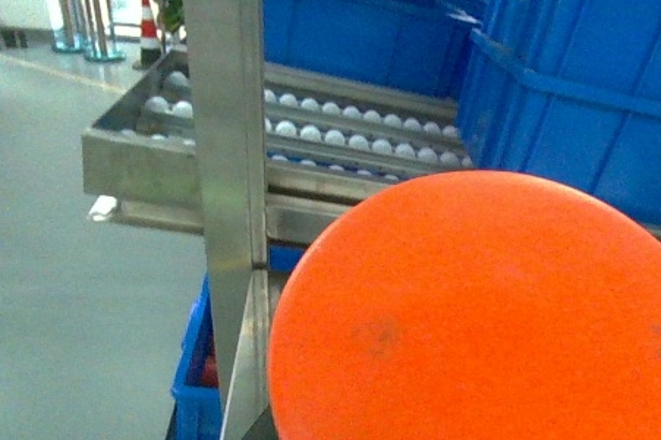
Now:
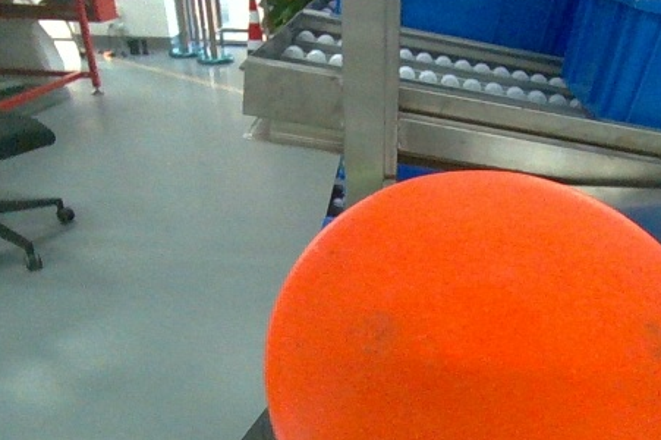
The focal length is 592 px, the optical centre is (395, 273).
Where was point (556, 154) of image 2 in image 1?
hidden
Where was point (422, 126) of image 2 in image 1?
[295, 212]
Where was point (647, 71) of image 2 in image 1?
[535, 146]
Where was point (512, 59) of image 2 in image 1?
[405, 102]
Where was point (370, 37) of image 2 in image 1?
[226, 114]
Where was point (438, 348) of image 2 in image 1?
moved
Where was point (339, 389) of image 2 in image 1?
moved
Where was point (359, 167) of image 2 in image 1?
[223, 257]
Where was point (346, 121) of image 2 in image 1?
[204, 207]
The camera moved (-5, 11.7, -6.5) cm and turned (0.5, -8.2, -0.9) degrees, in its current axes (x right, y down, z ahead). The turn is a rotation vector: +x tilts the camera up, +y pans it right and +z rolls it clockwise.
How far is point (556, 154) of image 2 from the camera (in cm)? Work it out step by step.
Same point in image 1: hidden, so can't triangulate
Depth by eye ~ 74.1 cm
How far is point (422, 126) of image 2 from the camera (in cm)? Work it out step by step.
Same point in image 1: (295, 212)
Lens distortion: small
Without the rotation = (295, 212) rotated by (-0.5, 8.2, 0.9) degrees = (382, 217)
Shift in y = 217 - 126 = 91 px
Pixels from centre = 217 - 273 = -56 px
Depth = (focal length * move down - pixels from centre * move ahead) / shift = (592 * 11.7 - (-56) * (-6.5)) / 91 = (6926.4 - 364) / 91 = 6562.4 / 91 = 72.1 cm
